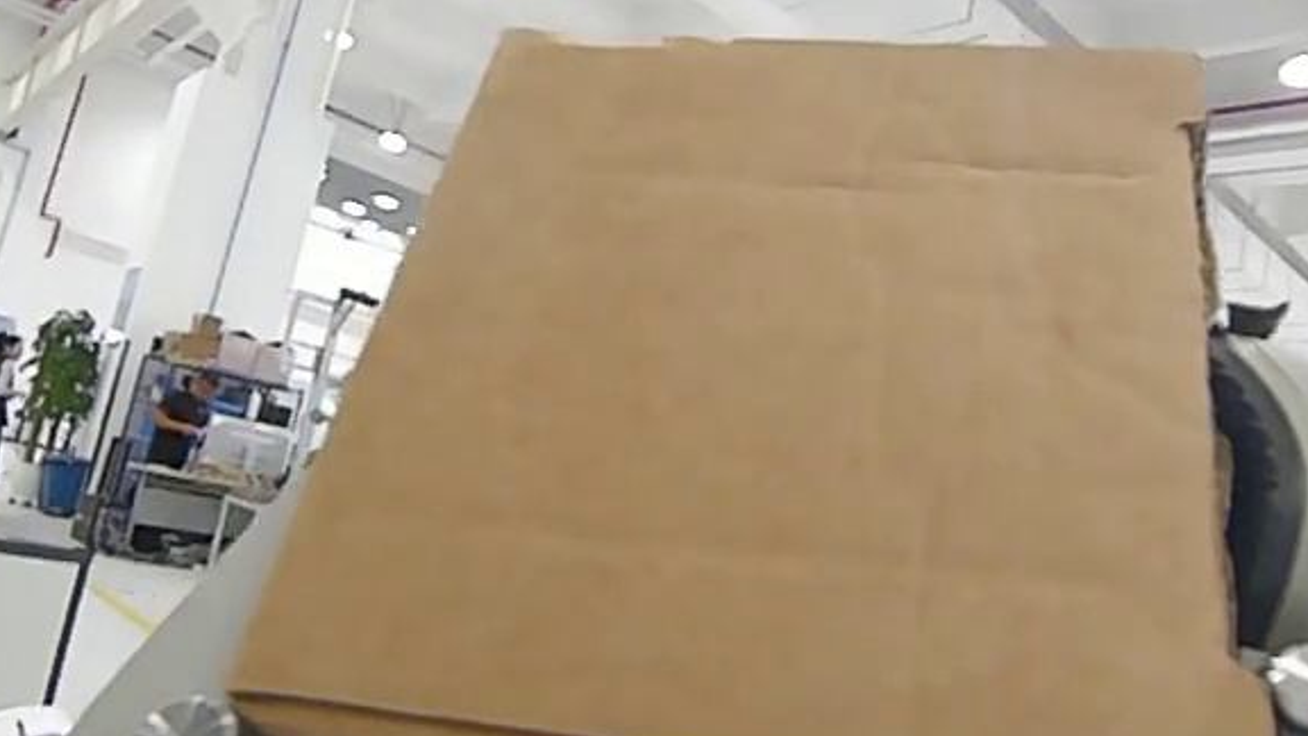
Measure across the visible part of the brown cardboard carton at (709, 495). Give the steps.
Actual size ≈ 7.6 cm
Edges: (312, 477), (1217, 518)
Size in the image = sqrt((1217 - 312)^2 + (518 - 477)^2) = 906 px
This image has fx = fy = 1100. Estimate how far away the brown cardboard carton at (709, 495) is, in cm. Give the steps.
Distance from the camera = focal length * actual size / size in the image = 1100 * 7.6 / 906 = 9.2 cm
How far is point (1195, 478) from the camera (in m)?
0.09
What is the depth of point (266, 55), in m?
5.22
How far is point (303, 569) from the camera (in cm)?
9.0
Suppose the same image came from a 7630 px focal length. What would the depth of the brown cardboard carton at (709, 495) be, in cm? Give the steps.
Distance from the camera = focal length * actual size / size in the image = 7630 * 7.6 / 906 = 64.0 cm
